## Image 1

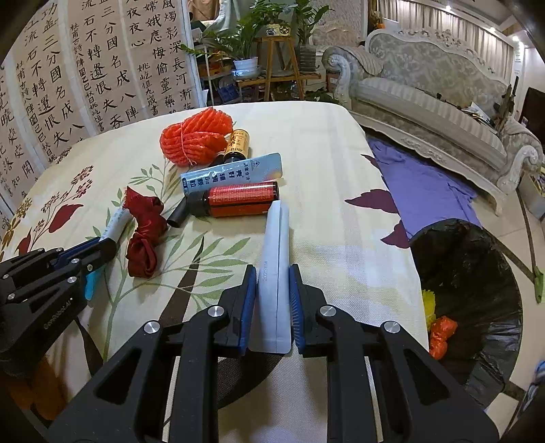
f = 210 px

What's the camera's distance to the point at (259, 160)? Approximately 17.7 centimeters.
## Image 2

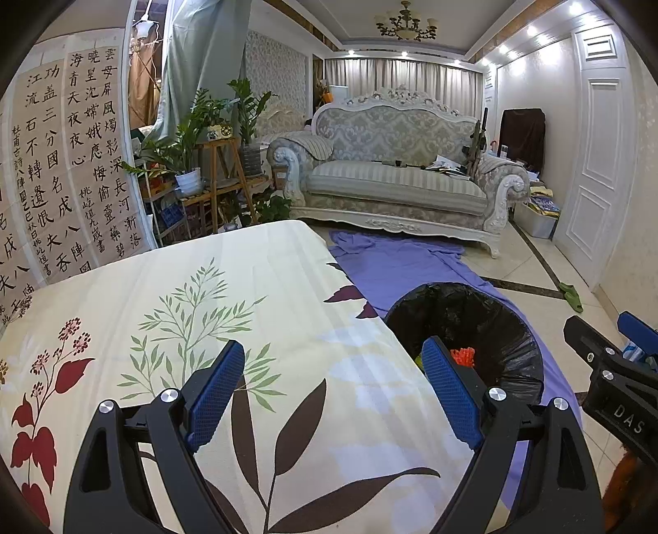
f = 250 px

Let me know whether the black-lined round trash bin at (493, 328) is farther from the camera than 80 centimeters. no
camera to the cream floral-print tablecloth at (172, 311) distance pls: Roughly 27.4 centimeters.
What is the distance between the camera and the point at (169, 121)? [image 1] Roughly 33.3 centimeters.
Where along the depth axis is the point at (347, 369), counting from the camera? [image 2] Around 21.6 centimeters.
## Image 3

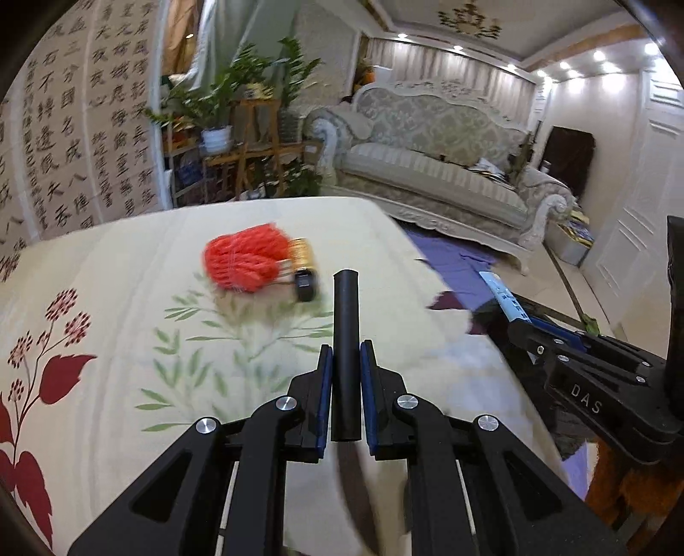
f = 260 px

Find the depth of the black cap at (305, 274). Roughly 23.0 centimeters from the viewpoint.
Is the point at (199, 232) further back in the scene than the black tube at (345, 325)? yes
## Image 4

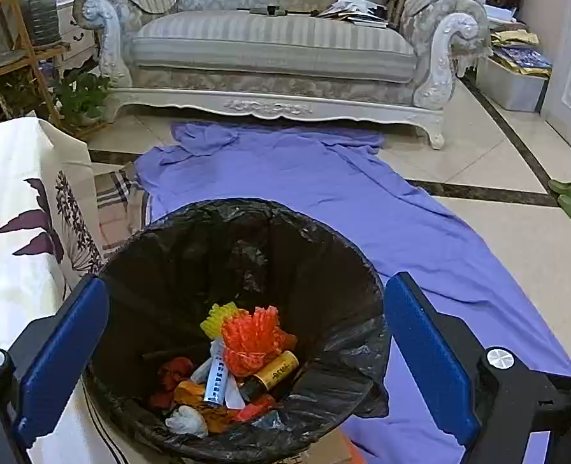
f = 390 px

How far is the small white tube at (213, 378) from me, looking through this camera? Depth: 38.8 centimeters.
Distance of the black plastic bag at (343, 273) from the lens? Roughly 39.0 centimeters from the viewpoint.
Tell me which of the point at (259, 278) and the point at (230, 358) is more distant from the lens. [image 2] The point at (259, 278).
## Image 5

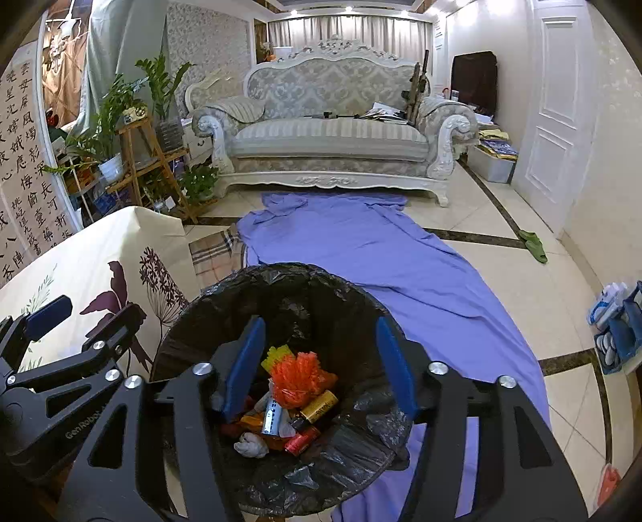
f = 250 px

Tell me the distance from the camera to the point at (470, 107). About 112.9 centimeters.
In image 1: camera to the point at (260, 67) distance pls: The depth is 107.5 centimeters.
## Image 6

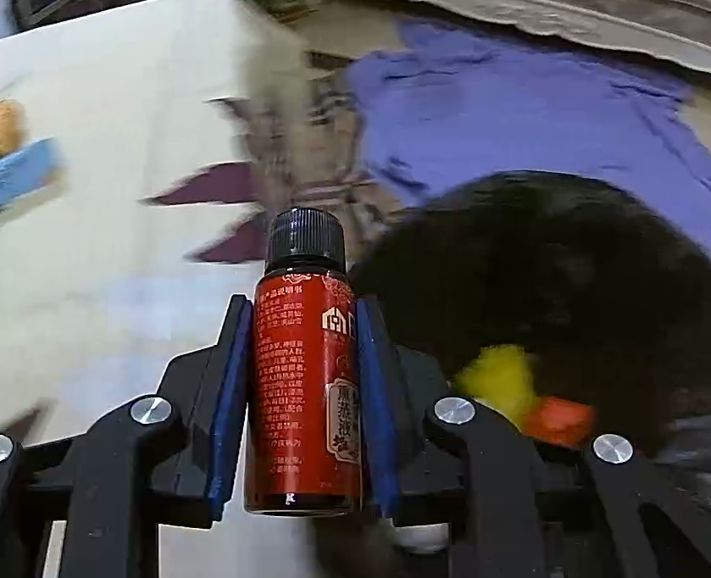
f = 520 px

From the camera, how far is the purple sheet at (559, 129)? Maybe 119.8 centimeters.
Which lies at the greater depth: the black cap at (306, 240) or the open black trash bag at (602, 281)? I think the open black trash bag.
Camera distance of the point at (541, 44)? Close to 143.7 centimeters.
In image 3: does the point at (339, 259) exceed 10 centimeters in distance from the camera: yes
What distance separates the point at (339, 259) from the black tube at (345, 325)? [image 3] About 16.3 centimeters apart.
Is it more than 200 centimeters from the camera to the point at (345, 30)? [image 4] no
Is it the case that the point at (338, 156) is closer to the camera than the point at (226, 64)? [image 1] yes
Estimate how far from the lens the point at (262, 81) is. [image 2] Roughly 265.3 centimeters.
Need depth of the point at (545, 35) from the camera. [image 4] The camera is 203.2 centimeters from the point at (545, 35).
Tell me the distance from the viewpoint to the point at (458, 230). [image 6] It's roughly 32.0 centimeters from the lens.
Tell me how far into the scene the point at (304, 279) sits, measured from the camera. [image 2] 32.7 centimeters.
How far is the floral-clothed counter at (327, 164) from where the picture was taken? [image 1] It's 19.9 centimeters away.
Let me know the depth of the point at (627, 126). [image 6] Looks like 120.9 centimeters.
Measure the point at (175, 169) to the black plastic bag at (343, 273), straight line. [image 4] 119.4 centimeters
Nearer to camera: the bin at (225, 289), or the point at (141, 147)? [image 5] Going with the bin at (225, 289).
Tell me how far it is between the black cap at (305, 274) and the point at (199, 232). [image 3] Somewhere around 17.6 centimeters.
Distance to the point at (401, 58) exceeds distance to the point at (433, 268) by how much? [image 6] Approximately 107.6 centimeters.
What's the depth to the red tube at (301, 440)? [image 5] Estimated at 24.8 centimeters.
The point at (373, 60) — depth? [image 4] Roughly 146.1 centimeters.
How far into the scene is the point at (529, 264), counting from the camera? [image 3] Estimated at 168.3 centimeters.
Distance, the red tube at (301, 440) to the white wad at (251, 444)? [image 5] Roughly 6.6 centimeters in a straight line.
